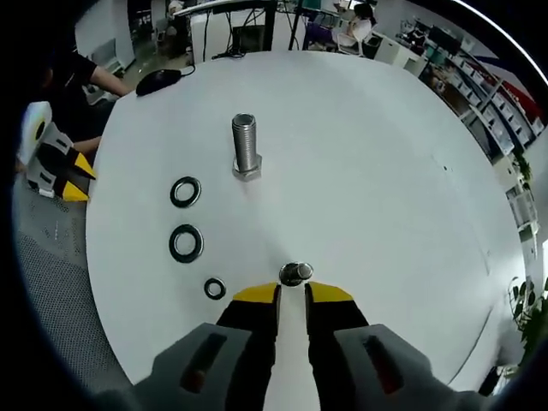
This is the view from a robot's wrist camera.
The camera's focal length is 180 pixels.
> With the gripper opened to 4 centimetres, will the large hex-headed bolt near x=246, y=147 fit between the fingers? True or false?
True
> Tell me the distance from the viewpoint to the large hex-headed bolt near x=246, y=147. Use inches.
5.7 inches
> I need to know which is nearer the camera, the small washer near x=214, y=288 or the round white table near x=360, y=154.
The small washer
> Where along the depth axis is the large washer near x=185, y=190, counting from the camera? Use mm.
166 millimetres
